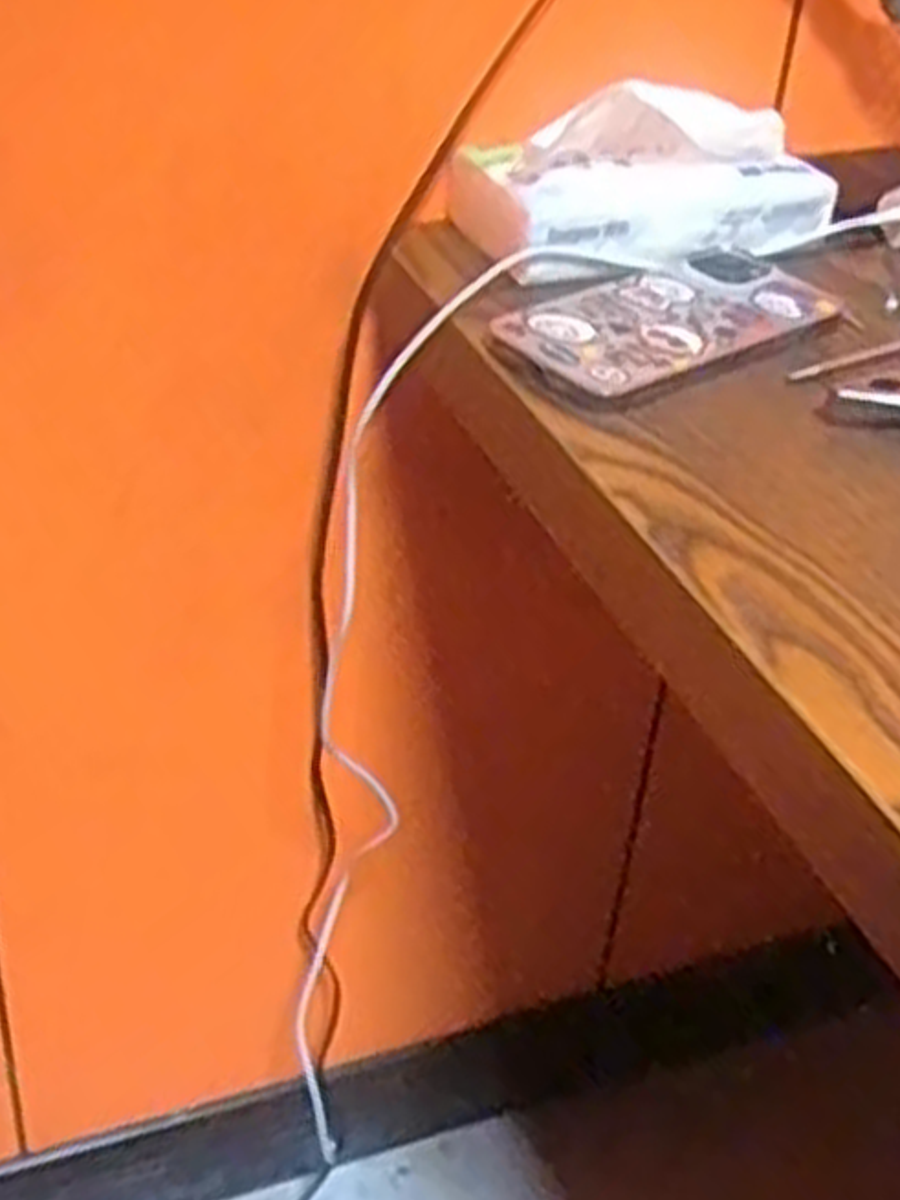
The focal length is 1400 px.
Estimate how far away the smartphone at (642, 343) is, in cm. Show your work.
Opposite edges: (526, 369), (815, 288)
Actual size parallel to the image plane ~ 12.1 cm
Size in pixels = sqrt((815 - 526)**2 + (369 - 288)**2) = 300 px
Distance = focal length * actual size / size in pixels = 1400 * 12.1 / 300 = 56.5 cm
